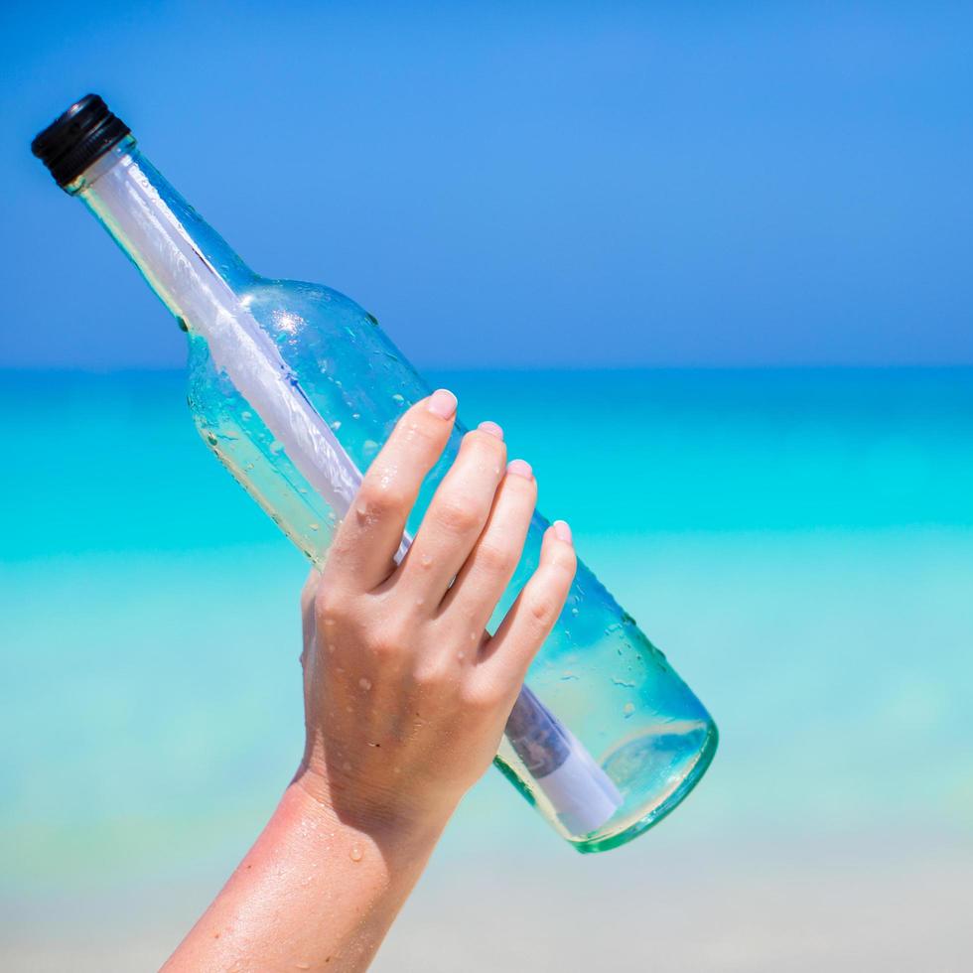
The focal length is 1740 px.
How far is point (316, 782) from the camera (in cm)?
50.3
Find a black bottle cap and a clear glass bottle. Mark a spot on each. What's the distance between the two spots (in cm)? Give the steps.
Black bottle cap: at (77, 139), depth: about 55.8 cm
Clear glass bottle: at (330, 428), depth: about 58.5 cm
Offset in the image plane: about 11.8 cm
Depth offset = 58.5 - 55.8 = 2.7 cm
Total distance = sqrt(offset in the image plane^2 + depth offset^2) = sqrt(11.8^2 + 2.7^2) = 12.1 cm
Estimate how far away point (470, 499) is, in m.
0.486
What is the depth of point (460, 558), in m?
0.484
